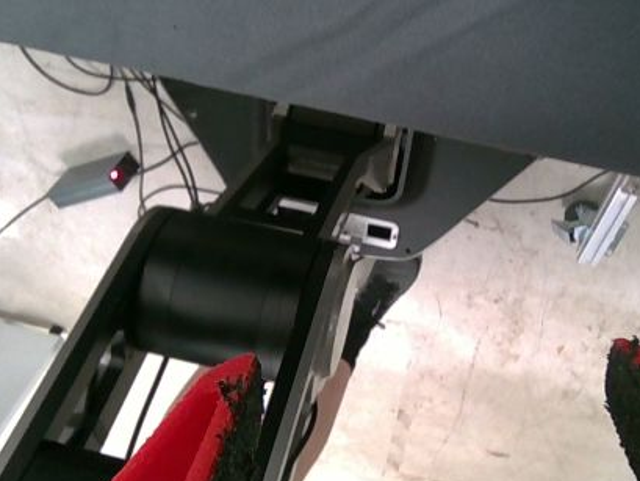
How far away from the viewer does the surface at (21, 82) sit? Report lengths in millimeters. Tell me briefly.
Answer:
The distance between the lens and the surface at (21, 82) is 1409 mm.
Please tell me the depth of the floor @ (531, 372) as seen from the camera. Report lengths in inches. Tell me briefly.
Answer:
The range from the camera to the floor @ (531, 372) is 65.7 in.
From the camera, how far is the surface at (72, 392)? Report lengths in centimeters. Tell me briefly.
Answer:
The estimated depth of the surface at (72, 392) from the camera is 43.2 cm.
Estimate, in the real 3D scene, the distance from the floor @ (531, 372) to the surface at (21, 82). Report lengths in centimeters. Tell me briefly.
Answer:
The distance from the floor @ (531, 372) to the surface at (21, 82) is 148.9 cm.
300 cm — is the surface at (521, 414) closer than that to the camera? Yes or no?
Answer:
yes
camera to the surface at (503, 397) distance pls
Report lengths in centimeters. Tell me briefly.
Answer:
From where the picture was taken, the surface at (503, 397) is about 177.5 cm away.
